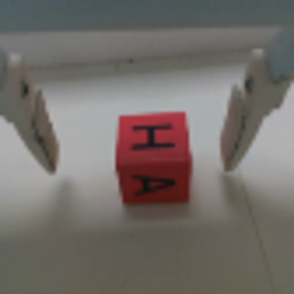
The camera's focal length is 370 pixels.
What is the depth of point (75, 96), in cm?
24.5
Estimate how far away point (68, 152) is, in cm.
21.2
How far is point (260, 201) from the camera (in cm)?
18.4
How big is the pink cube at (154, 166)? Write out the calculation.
Real span ≈ 4.2 cm
Endpoints: (154, 113), (154, 201)
Span in the image = 201 − 113 = 88 px
